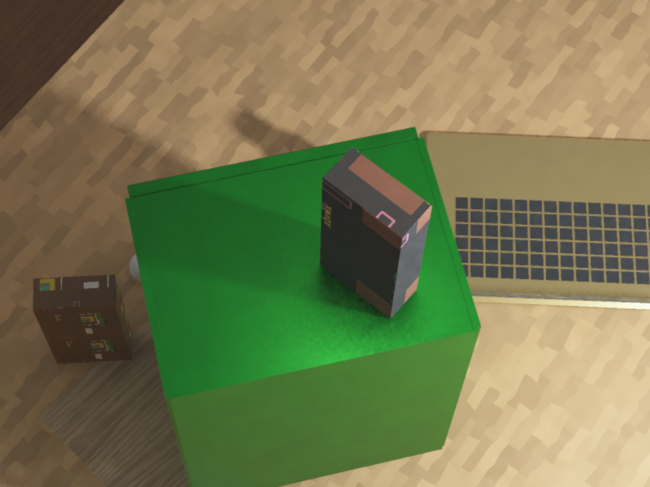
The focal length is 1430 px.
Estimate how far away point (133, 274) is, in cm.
178.3
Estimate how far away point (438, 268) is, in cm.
138.8
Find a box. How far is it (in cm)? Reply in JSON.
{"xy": [83, 318], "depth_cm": 163.0}
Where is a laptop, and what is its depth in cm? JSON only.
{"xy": [548, 217], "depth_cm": 183.7}
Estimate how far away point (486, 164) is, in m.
1.87
